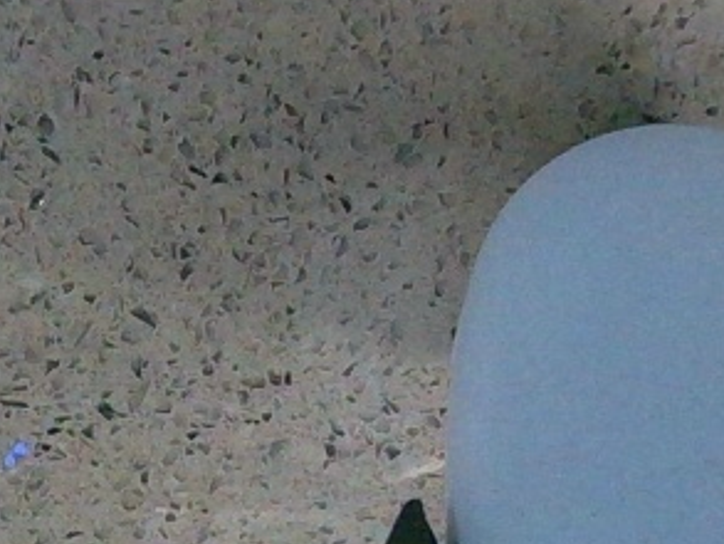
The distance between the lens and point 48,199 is 155 mm.
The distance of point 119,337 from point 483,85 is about 73 mm.
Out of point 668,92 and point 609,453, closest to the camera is point 609,453.
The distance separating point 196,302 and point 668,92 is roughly 89 mm.
